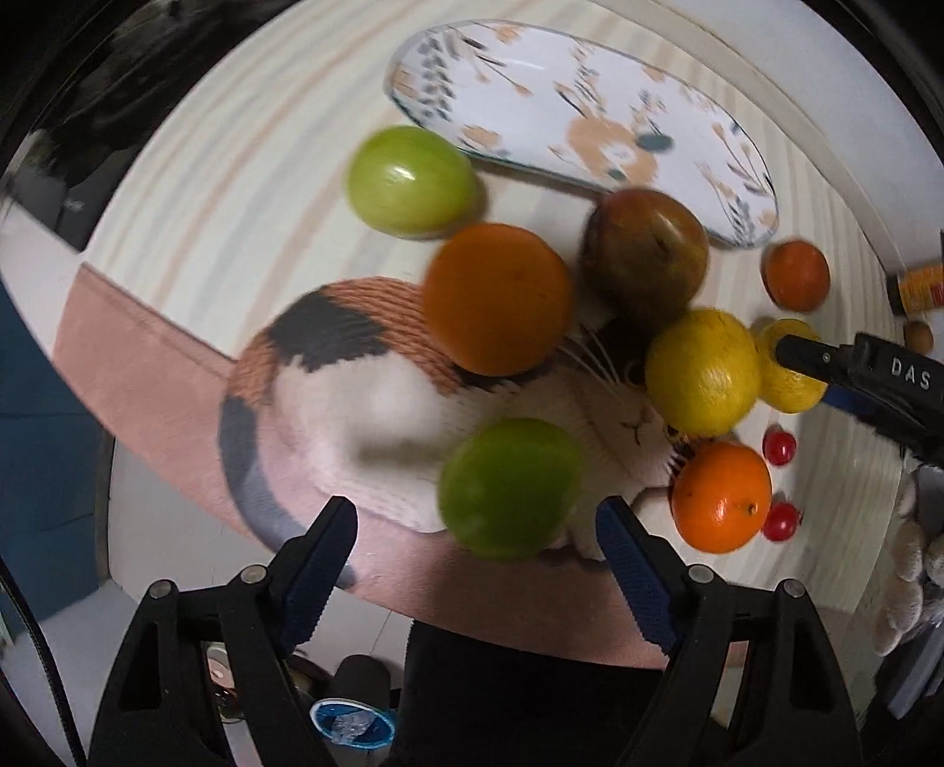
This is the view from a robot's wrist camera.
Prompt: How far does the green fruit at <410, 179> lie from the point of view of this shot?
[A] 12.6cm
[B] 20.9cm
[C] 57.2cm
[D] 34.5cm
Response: [A]

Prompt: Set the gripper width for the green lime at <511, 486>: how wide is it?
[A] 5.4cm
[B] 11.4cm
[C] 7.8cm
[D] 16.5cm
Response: [A]

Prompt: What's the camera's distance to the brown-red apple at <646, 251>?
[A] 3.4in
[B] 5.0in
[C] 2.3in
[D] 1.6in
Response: [B]

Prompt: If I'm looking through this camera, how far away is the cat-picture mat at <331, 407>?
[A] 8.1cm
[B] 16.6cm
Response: [B]

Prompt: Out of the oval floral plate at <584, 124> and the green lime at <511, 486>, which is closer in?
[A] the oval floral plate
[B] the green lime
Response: [B]

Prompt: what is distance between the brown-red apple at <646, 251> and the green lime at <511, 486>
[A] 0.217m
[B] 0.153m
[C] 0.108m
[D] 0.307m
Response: [C]

